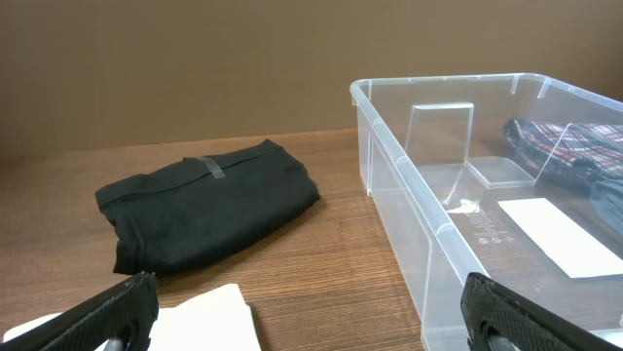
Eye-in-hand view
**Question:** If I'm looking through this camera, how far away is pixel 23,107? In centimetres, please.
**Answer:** 54 cm

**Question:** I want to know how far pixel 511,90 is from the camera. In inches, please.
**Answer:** 18 in

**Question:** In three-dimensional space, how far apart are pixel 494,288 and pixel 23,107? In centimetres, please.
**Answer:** 73 cm

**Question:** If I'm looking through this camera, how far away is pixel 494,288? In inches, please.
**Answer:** 3 in

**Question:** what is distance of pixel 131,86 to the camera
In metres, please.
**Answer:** 0.54 m

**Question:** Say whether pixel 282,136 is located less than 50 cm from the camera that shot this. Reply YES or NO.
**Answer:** NO

